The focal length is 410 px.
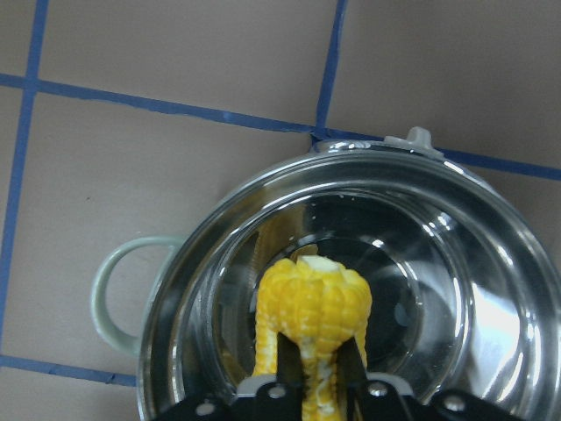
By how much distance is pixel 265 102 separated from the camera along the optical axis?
33.8 cm

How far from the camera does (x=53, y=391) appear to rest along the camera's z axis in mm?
355

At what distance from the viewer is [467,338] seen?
286 mm

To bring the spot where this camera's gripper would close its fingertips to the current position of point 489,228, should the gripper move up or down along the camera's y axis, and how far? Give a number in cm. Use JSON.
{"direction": "up", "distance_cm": 4.8}

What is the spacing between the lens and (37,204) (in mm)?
343

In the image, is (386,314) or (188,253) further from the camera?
(386,314)

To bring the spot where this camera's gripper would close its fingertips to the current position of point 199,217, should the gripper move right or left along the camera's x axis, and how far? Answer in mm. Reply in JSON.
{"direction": "left", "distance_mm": 83}

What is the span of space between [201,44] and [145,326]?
232mm

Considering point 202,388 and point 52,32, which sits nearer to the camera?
point 202,388

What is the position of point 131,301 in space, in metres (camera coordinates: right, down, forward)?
(-0.131, 0.077, 0.350)

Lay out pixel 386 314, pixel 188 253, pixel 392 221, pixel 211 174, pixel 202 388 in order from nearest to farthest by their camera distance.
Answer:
pixel 188 253 → pixel 202 388 → pixel 392 221 → pixel 386 314 → pixel 211 174

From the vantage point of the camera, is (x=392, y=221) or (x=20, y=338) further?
(x=20, y=338)

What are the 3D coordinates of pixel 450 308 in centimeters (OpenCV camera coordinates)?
(12.2, 7.0, 29.6)

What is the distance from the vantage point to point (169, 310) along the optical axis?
0.220 meters

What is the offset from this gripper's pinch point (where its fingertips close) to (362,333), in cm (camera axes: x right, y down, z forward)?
(1.7, -1.3, -1.1)

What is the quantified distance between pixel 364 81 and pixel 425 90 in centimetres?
5.2

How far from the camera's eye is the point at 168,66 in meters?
0.336

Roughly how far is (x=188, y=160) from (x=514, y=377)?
0.916 ft

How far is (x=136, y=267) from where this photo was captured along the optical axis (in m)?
0.348

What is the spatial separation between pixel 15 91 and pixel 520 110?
42.2cm

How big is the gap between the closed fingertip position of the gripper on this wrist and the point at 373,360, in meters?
0.183

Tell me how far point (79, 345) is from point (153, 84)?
232 mm

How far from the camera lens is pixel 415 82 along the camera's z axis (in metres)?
0.339

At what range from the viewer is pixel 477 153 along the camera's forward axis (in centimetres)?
34.3

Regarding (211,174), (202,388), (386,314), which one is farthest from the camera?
(211,174)

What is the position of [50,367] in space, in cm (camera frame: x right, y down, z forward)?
(-20.3, 13.6, 35.4)

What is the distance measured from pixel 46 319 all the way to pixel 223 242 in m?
0.227
